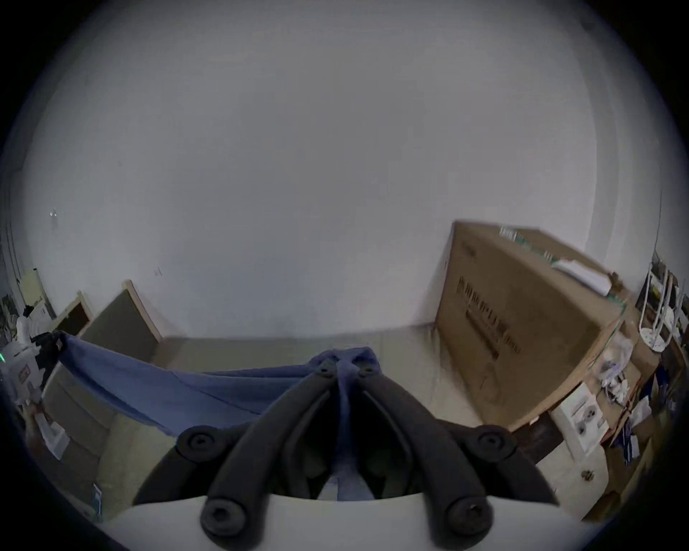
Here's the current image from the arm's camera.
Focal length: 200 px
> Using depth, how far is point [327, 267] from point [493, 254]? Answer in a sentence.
The distance of point [327, 267] from point [493, 254] is about 53.8 cm.
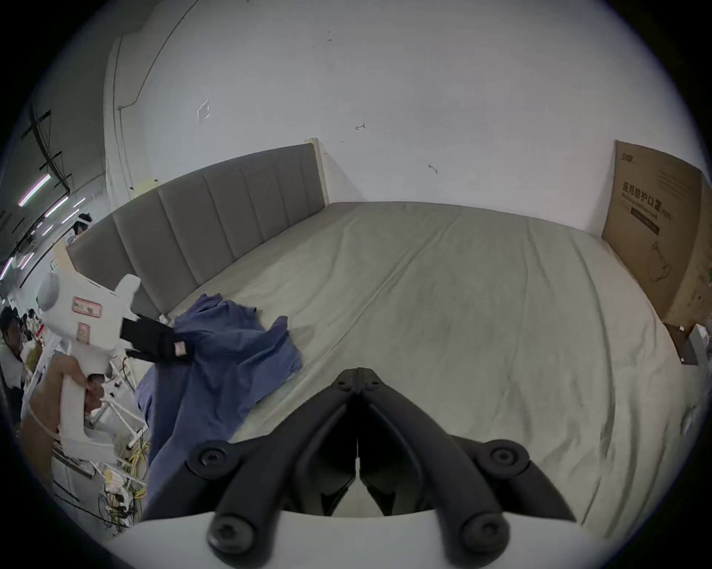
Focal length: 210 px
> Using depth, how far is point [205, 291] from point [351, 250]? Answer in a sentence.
The distance of point [205, 291] from point [351, 250] is about 46.4 cm.
